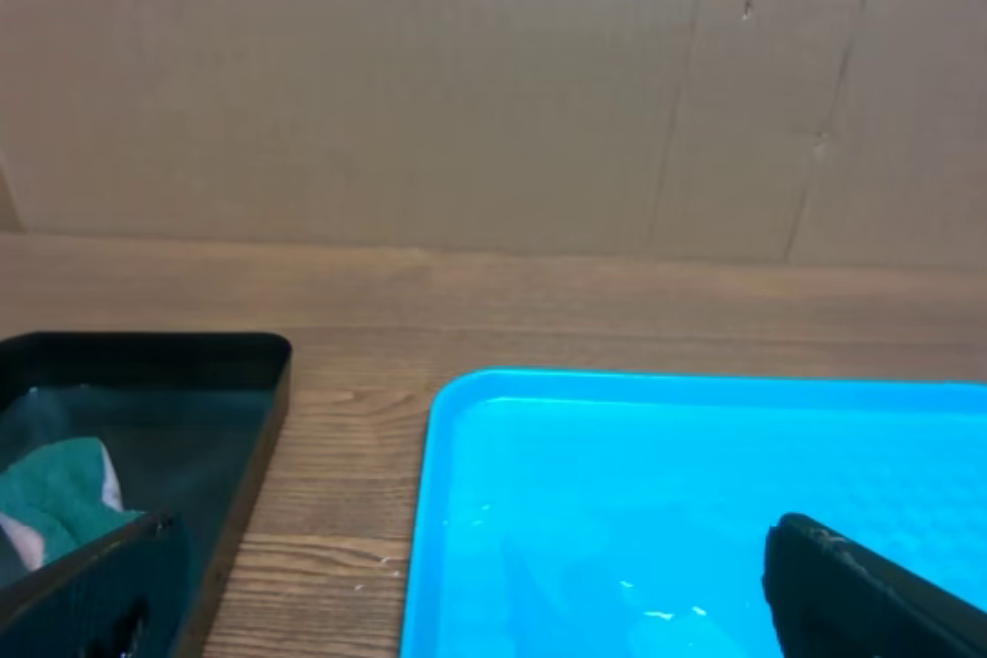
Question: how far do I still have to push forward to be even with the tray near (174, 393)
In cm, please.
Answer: around 26 cm

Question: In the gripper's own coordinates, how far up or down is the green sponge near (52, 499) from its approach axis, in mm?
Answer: 121 mm down

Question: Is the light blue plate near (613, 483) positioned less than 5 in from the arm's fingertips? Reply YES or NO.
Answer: NO

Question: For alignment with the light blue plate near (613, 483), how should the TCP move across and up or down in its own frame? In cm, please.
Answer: 8 cm right, 15 cm down

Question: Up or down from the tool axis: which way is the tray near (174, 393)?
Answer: down

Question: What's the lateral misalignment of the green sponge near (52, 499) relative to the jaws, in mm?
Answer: 201 mm left

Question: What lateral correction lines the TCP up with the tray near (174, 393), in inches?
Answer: 8 in left

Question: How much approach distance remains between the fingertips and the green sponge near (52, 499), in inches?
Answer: around 6 in

